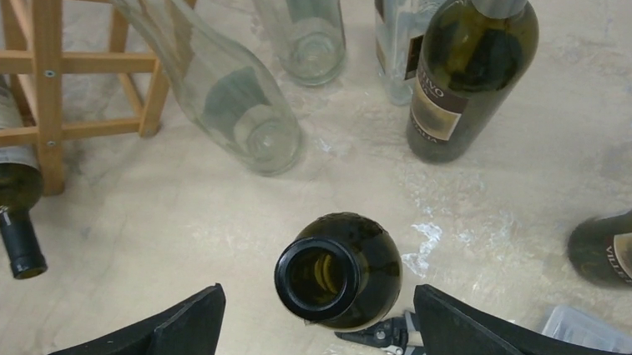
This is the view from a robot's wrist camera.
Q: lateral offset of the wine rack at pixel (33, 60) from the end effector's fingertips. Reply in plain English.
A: 0.245 m to the left to line up with the wine rack.
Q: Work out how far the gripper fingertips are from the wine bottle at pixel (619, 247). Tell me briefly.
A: My estimate: 0.280 m.
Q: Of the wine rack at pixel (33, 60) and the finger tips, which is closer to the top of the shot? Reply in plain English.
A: The wine rack at pixel (33, 60) is closer to the top edge than the finger tips.
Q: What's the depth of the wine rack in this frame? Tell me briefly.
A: Approximately 0.308 m.
